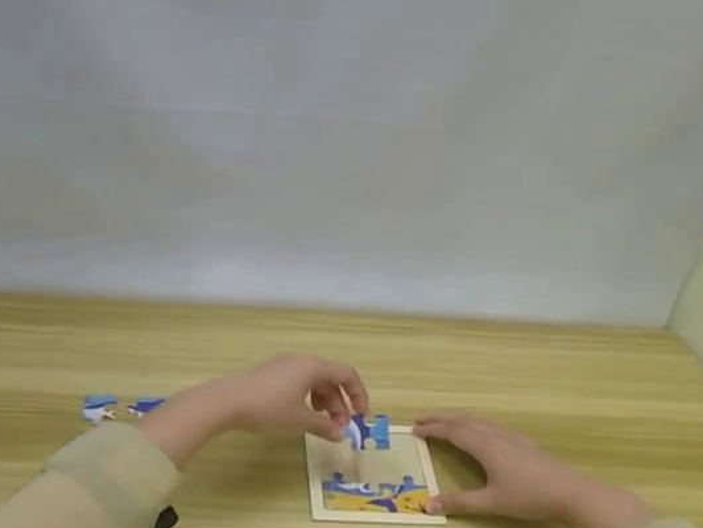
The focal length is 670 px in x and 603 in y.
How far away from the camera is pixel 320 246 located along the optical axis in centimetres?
72.4

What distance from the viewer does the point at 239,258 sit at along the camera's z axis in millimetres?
715

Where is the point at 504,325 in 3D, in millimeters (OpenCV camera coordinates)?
(165, 77, 768)

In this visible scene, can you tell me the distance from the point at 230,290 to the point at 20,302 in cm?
22.8

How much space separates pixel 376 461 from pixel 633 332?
1.266 feet

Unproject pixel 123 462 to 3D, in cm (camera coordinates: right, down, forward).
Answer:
(-13.2, 12.8, 36.7)

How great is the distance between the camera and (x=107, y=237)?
68.0 cm

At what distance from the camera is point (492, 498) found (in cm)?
53.1

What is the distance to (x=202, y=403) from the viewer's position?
0.436 meters

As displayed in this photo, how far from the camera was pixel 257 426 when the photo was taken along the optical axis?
46.2cm

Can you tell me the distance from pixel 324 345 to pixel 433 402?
4.85 inches

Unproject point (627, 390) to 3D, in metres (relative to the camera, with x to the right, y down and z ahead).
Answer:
(0.276, 0.143, 0.721)

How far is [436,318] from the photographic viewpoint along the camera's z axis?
29.47 inches

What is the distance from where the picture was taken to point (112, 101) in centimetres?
62.3

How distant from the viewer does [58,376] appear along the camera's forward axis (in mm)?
601
